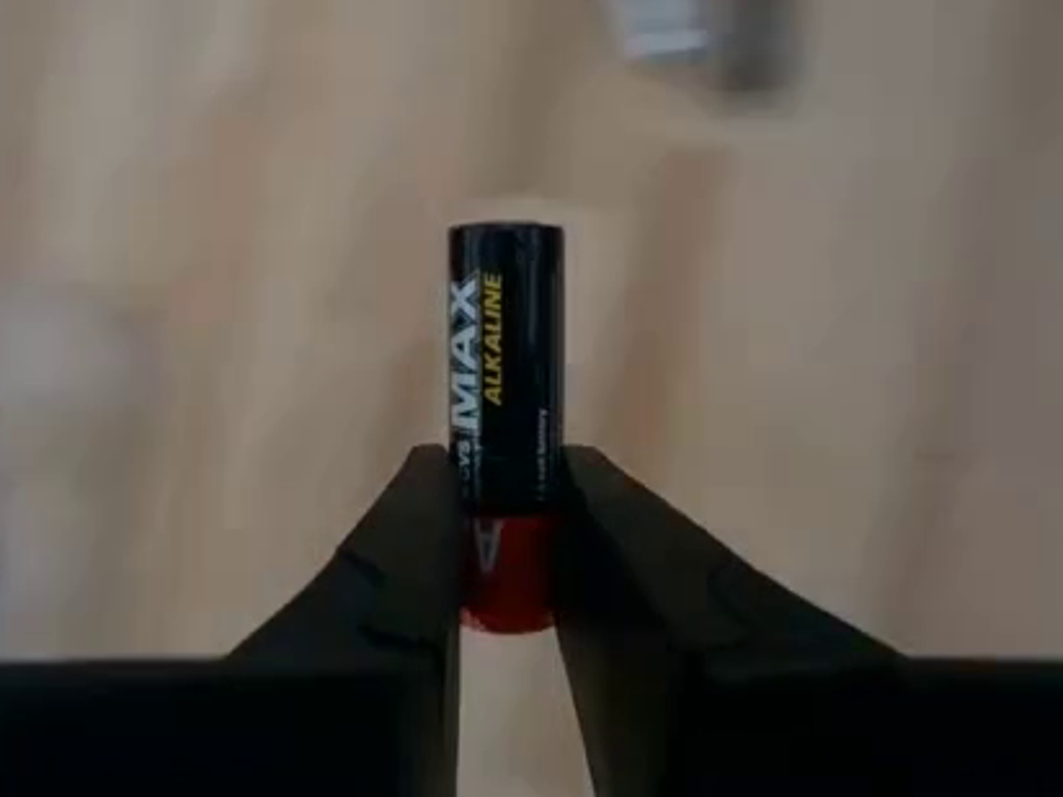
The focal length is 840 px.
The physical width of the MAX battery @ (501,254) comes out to 1.2 cm.
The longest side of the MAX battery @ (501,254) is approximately 4.5 cm.
